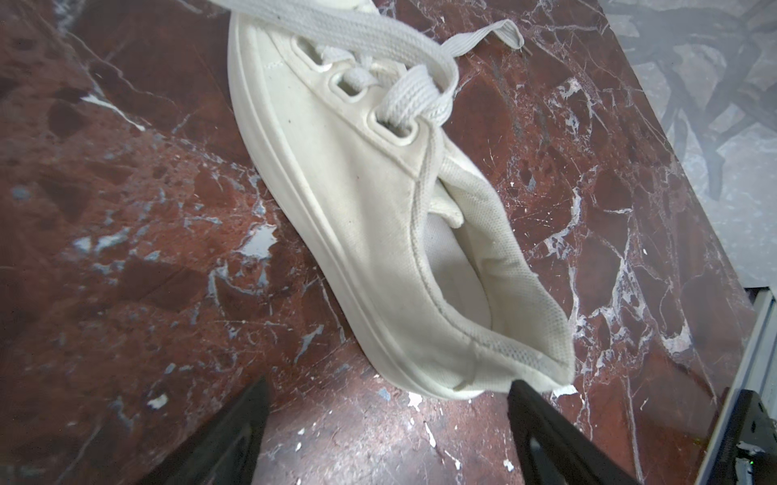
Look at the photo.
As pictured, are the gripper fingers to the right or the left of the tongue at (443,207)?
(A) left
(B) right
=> A
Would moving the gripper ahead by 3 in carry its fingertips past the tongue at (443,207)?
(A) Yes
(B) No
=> A
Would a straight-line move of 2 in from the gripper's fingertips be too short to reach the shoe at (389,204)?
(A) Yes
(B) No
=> A
